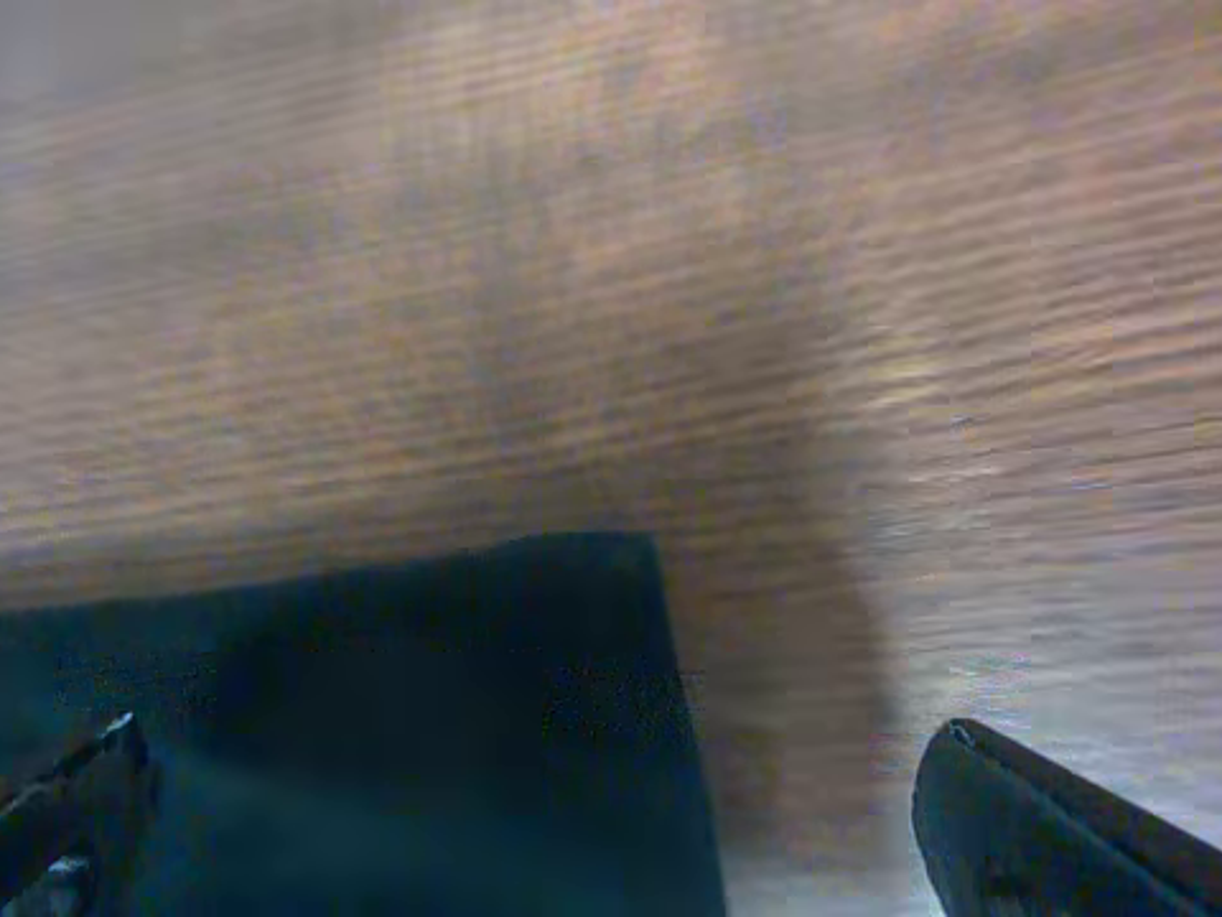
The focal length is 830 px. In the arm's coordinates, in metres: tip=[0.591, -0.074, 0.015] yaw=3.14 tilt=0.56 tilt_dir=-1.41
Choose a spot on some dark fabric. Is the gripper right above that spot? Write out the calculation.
Dark fabric: pixel (416, 722)
Where the gripper would land: (546, 730)
Offset right in the picture ≈ -0.018 m
Offset up in the picture ≈ 0.000 m
Picture right, in the arm's axes = (cos(yaw), sin(yaw)) = (cos(3.14), sin(3.14)) = (-1.000, 0.002)
Picture up, in the arm's axes = (-sin(yaw), cos(yaw)) = (-0.002, -1.000)
Move = offset right × picture right + offset up × picture up = -0.018 × (-1.000, 0.002) + 0.000 × (-0.002, -1.000) = (0.018, 0.000) m
Goal = tip + move = (0.591, -0.074) + (0.018, 0.000) = (0.609, -0.074) m
Distance to move = √(0.018² + 0.000²) = 0.018 m
Lined up (within 0.02 m)? 0.018 < 0.02, so yes
